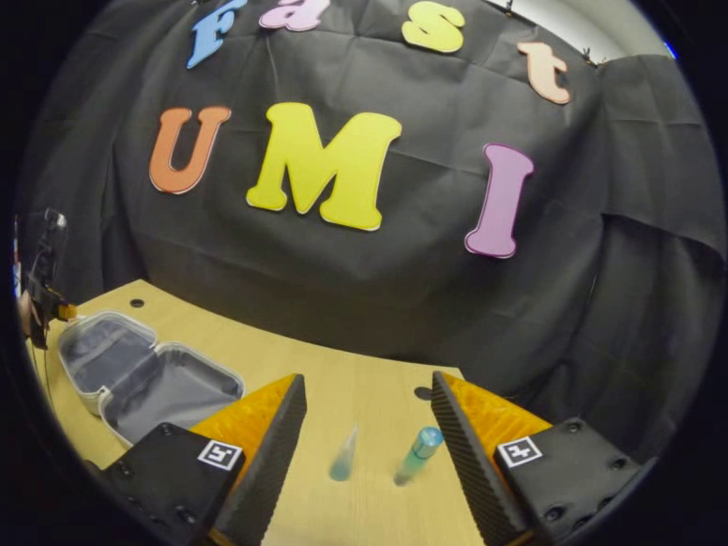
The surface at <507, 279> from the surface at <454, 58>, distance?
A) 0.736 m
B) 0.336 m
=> A
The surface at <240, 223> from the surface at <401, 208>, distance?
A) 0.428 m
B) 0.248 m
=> A
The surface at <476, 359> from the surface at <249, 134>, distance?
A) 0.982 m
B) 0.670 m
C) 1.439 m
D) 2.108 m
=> A
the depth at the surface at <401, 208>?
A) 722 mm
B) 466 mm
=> A
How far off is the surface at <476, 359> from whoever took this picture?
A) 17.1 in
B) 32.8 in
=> B
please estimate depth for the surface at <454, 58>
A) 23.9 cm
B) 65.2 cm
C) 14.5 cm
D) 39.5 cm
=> B
